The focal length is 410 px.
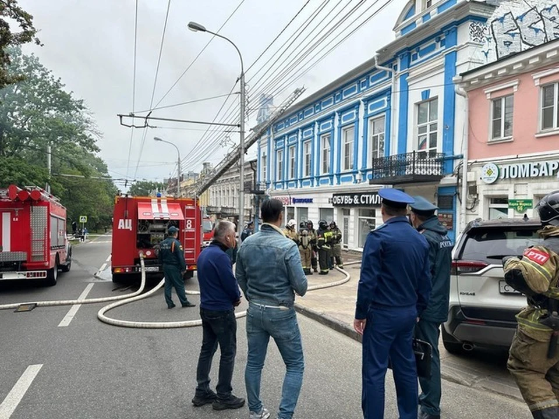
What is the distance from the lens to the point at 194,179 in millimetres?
72250

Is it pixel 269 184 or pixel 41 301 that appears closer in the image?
pixel 41 301

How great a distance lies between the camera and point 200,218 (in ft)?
38.3

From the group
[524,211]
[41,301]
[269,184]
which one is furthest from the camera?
[269,184]

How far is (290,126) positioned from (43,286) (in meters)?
19.7

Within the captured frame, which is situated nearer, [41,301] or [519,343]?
[519,343]

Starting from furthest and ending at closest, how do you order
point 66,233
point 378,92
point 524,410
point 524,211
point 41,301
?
point 378,92 → point 66,233 → point 524,211 → point 41,301 → point 524,410

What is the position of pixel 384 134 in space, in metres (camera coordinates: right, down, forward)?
(4.71, -3.40, 18.38)

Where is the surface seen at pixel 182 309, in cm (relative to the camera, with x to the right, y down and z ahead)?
(-195, 201, 820)

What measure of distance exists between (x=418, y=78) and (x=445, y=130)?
2.75 metres

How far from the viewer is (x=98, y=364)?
498 centimetres

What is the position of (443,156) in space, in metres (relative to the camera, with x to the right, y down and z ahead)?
(5.88, -1.89, 14.61)

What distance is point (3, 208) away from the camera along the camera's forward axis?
381 inches

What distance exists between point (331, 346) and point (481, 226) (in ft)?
8.85

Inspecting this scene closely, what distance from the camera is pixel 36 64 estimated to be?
30.0 metres

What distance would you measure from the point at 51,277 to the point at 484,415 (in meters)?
10.9

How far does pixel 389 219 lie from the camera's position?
3.16 m

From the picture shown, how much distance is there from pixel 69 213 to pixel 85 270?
24.9 metres

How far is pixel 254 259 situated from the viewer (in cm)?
332

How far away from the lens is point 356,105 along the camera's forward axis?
20.0m

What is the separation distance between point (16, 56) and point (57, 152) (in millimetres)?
7194

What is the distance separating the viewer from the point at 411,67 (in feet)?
53.1

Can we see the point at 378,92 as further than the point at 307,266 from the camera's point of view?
Yes
